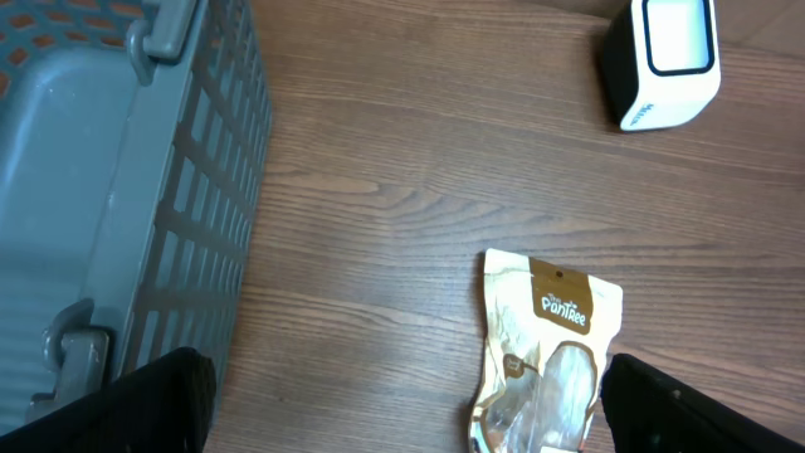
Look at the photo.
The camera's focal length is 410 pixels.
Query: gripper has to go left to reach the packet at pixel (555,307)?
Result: No
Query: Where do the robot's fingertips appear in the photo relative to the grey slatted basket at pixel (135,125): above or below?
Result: The robot's fingertips appear below the grey slatted basket at pixel (135,125) in the photo.
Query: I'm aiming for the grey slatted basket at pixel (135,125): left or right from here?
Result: Left, I think.
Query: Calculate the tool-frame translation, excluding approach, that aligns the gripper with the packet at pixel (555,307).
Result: Go 14 centimeters right and 16 centimeters down.
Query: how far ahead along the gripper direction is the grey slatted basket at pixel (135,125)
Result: 9 centimeters or so.
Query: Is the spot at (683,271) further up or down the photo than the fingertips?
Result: In the photo, the spot at (683,271) appears further up.
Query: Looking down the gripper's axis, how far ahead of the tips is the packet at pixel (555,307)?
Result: About 23 centimeters.
